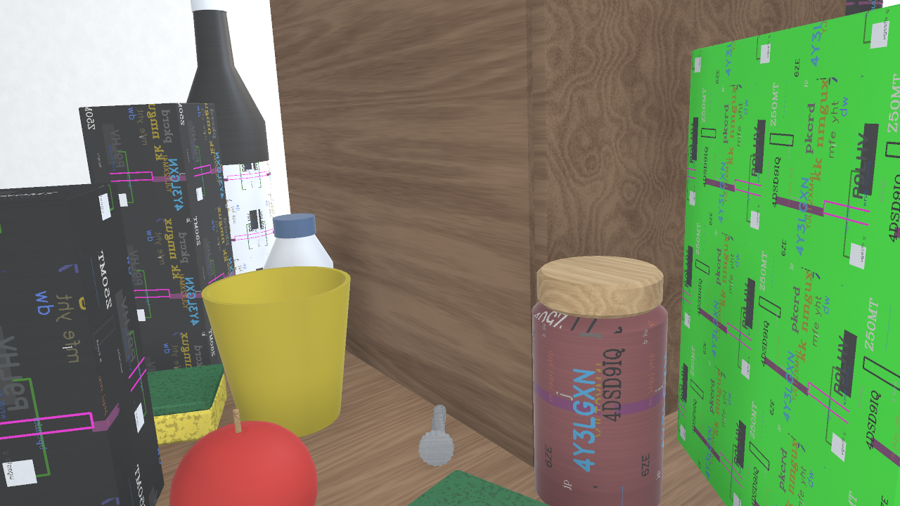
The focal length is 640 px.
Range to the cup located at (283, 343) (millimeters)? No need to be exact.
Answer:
366 mm
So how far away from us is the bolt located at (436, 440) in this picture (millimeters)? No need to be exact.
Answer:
348 mm
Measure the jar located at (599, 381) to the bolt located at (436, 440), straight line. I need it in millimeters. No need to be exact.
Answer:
113 mm
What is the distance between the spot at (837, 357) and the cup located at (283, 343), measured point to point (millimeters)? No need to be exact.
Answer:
271 mm
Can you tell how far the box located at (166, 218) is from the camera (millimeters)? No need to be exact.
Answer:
463 mm
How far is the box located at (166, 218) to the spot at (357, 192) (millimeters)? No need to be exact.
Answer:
138 mm
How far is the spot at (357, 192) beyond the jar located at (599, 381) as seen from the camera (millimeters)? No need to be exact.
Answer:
191 mm
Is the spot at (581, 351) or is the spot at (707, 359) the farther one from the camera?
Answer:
the spot at (707, 359)
